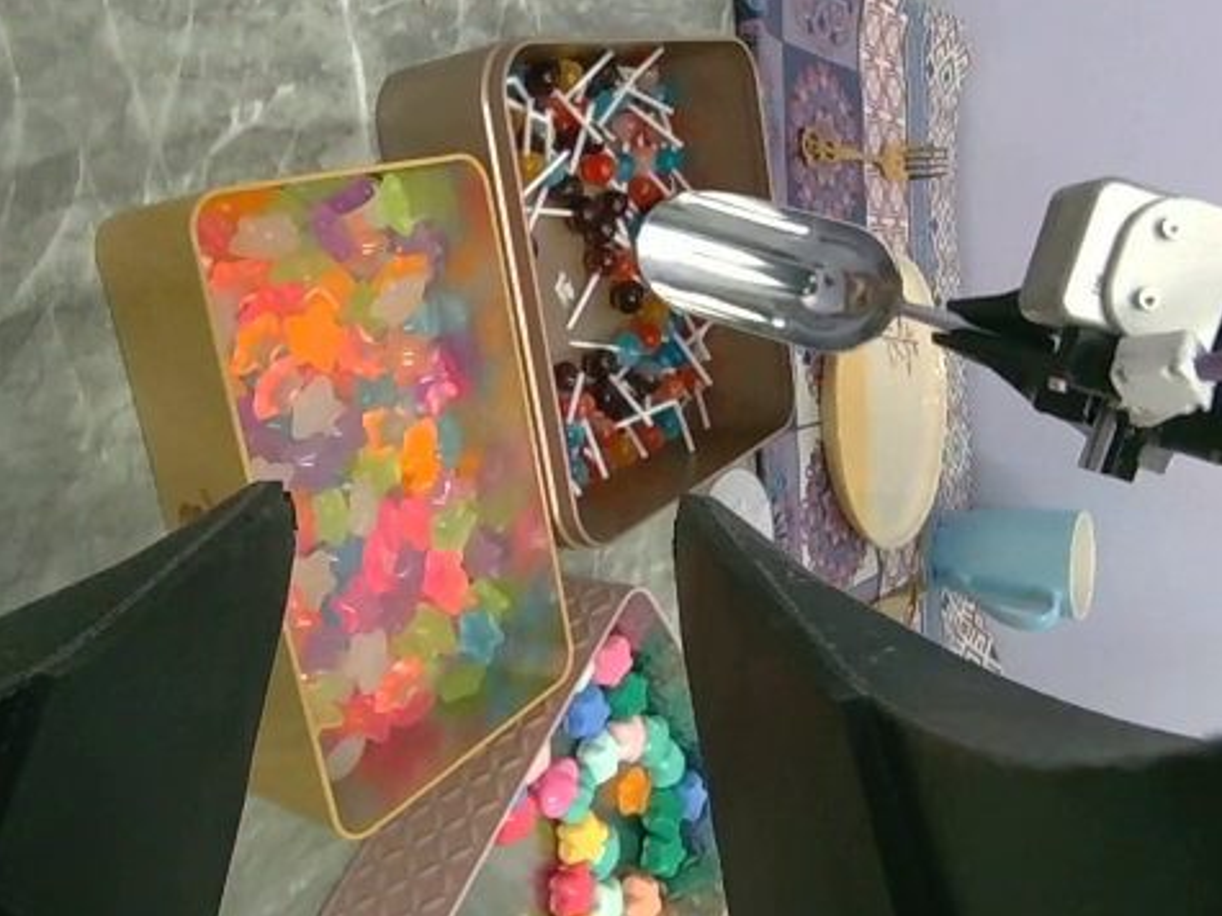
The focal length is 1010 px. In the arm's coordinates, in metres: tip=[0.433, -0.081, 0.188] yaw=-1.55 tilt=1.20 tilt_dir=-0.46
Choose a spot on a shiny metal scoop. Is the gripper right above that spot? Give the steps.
Shiny metal scoop: pixel (760, 268)
Where the gripper would land: (2, 494)
Gap right in the picture ≈ 0.253 m
Gap up in the picture ≈ 0.092 m
Picture right, in the arm's axes = (cos(yaw), sin(yaw)) = (cos(-1.55), sin(-1.55)) = (0.021, -1.000)
Picture up, in the arm's axes = (-sin(yaw), cos(yaw)) = (1.000, 0.021)
Move = gap right × picture right + gap up × picture up = 0.253 × (0.021, -1.000) + 0.092 × (1.000, 0.021) = (0.097, -0.251) m
New position = tip + move = (0.433, -0.081) + (0.097, -0.251) = (0.530, -0.332) m
Distance to move = √(0.097² + (-0.251)²) = 0.269 m
Lined up (within 0.02 m)? 0.269 ≥ 0.02, so no
